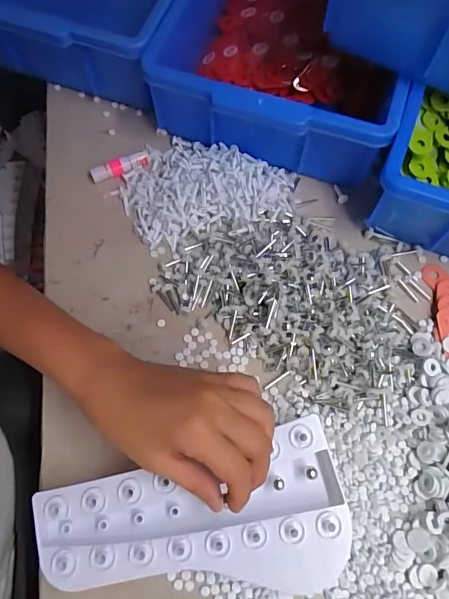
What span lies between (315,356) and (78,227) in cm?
27.2

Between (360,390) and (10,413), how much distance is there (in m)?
0.340

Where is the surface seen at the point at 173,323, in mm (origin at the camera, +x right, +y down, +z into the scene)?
(-49, 23, 412)

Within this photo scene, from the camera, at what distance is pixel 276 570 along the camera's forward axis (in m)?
0.312

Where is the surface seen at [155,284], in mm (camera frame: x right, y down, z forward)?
(-68, -15, 421)

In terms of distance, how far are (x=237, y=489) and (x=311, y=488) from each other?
0.311 feet

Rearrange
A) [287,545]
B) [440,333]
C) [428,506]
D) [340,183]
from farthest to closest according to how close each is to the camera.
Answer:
[340,183] → [440,333] → [428,506] → [287,545]

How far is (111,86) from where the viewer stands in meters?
0.478

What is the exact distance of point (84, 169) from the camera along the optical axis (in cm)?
47.3

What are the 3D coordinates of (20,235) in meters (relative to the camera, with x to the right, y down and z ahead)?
(-0.423, -0.131, 0.885)

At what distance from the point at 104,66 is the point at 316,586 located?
507 millimetres

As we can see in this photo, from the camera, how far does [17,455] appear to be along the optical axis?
41.9 centimetres

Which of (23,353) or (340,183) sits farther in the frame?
(340,183)

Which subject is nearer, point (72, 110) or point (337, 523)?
point (337, 523)

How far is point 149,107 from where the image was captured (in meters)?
0.493

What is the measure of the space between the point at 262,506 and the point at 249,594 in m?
0.065

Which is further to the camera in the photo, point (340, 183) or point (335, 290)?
point (340, 183)

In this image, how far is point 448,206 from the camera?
0.356 meters

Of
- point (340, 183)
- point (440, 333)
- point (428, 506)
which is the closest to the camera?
point (428, 506)

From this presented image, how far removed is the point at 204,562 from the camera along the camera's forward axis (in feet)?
1.026

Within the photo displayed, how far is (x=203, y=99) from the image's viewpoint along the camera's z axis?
1.305 feet

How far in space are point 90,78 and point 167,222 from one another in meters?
0.195

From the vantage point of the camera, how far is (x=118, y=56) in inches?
16.52
